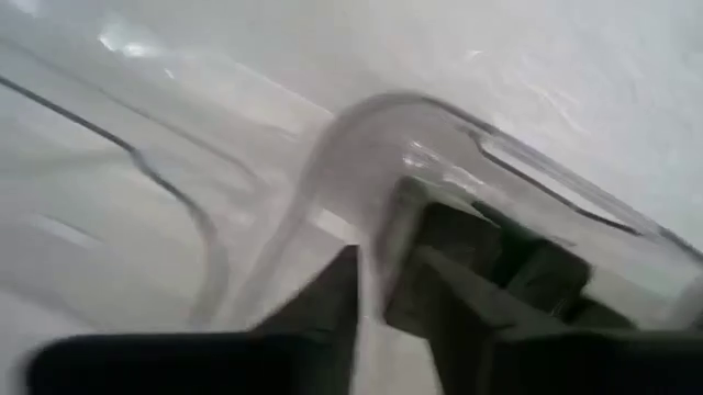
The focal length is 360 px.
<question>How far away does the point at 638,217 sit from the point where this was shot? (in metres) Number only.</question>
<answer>0.235</answer>
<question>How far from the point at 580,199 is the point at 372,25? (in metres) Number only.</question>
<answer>0.173</answer>
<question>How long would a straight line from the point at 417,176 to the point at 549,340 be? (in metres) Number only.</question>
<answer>0.186</answer>
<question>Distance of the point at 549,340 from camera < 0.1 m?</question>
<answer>yes</answer>
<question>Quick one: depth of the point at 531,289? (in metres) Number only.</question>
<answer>0.141</answer>
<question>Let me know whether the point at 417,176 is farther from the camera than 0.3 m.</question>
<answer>no</answer>
